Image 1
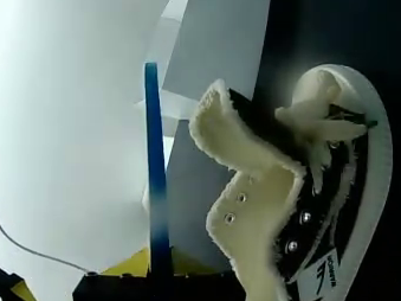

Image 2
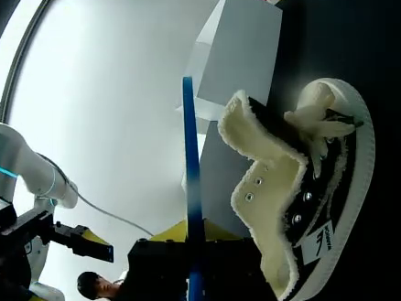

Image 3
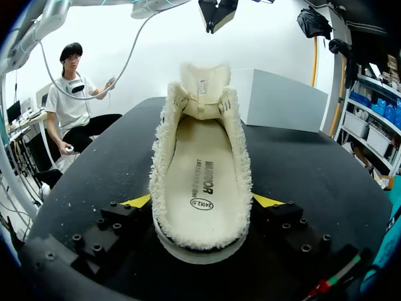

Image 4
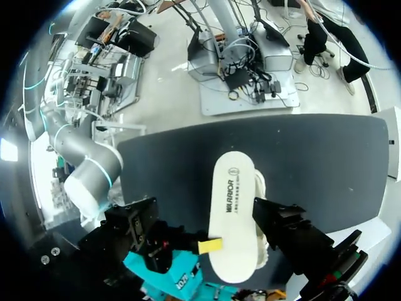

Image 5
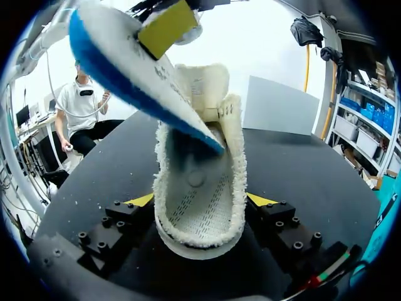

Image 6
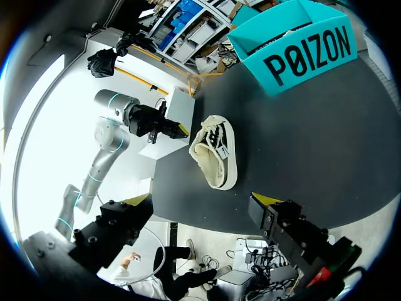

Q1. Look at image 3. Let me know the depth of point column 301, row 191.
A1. Roughly 0.14 m from the viewpoint.

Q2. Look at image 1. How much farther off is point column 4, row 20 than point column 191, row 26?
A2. 0.78 m, approximately.

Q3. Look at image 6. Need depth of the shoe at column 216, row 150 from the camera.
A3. 0.34 m or so.

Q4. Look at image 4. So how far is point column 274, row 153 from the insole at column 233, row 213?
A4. Looks like 0.19 m.

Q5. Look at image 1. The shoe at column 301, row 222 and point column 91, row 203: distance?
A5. ~1.51 m

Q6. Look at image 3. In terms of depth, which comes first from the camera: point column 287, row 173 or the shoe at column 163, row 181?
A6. The shoe at column 163, row 181 is the nearer one.

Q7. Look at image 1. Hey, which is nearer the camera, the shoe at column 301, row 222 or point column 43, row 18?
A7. The shoe at column 301, row 222.

